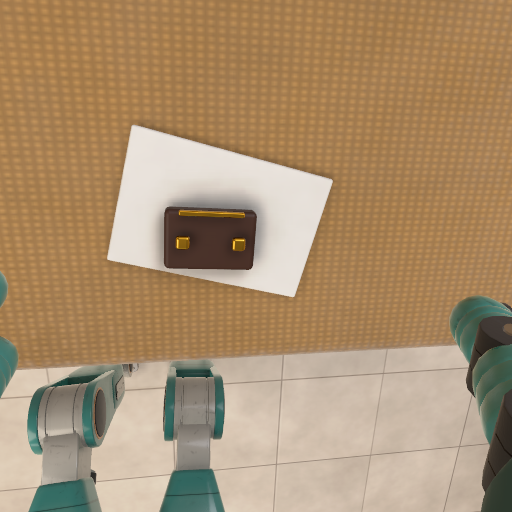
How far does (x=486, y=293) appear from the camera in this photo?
0.302m

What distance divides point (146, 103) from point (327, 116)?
102 mm

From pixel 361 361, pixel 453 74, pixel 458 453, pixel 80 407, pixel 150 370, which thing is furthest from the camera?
pixel 458 453

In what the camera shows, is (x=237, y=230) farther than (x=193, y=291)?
No

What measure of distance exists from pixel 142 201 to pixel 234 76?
0.086 m

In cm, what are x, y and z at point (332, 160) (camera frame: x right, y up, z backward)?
(4.6, 5.7, -25.2)

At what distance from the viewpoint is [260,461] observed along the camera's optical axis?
1.332 m

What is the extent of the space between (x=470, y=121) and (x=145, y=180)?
0.199m

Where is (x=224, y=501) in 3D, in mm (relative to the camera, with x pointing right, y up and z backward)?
(-102, -797, -1366)

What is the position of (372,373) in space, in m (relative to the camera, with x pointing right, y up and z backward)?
(0.356, -0.359, -1.283)

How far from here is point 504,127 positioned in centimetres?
26.2

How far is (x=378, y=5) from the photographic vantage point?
22.8cm

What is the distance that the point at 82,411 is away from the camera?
65.7 centimetres

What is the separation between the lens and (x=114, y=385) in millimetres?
822

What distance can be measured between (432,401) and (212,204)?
1355 millimetres

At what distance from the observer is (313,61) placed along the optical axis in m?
0.232

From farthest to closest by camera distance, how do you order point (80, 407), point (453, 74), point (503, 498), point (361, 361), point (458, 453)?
1. point (458, 453)
2. point (361, 361)
3. point (80, 407)
4. point (453, 74)
5. point (503, 498)

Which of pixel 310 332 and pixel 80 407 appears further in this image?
pixel 80 407

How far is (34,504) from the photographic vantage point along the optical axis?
1.990 feet

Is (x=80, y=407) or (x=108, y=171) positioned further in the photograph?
(x=80, y=407)

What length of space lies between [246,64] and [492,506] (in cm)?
22.0

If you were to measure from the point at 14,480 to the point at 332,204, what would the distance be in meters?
1.390

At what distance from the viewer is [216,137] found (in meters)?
0.238
